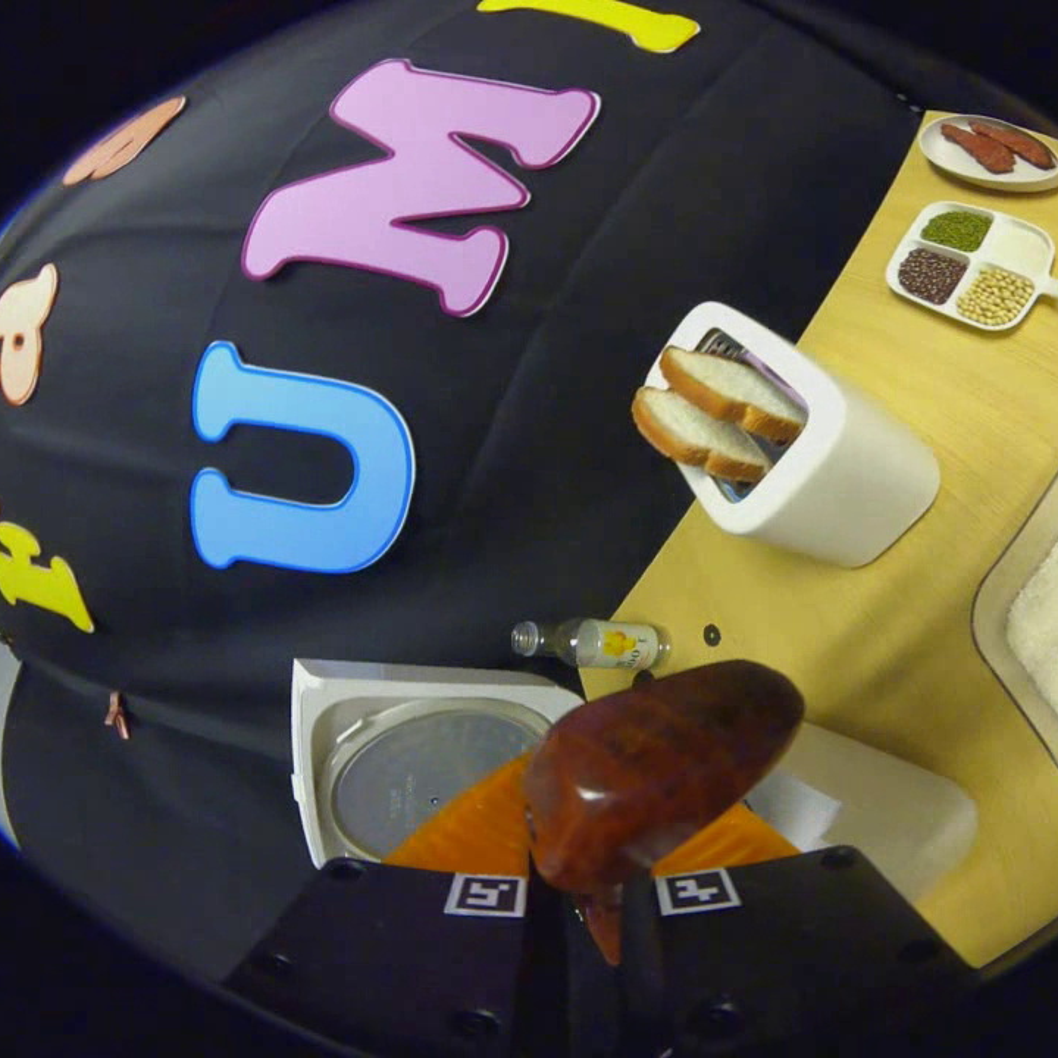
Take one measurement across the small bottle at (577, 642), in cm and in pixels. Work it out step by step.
Actual size ≈ 19.5 cm
Endpoints: (510, 639), (665, 647)
Apparent size = √((665 - 510)² + (647 - 639)²) = 155 px
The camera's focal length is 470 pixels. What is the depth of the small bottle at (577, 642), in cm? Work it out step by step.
Distance = focal length × actual size / apparent size = 470 × 19.5 / 155 = 59.1 cm
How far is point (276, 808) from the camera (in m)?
0.69
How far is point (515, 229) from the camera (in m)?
0.38
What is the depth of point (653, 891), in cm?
6.1
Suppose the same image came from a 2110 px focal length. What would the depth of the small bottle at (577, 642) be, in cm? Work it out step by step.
Distance = focal length × actual size / apparent size = 2110 × 19.5 / 155 = 265.5 cm
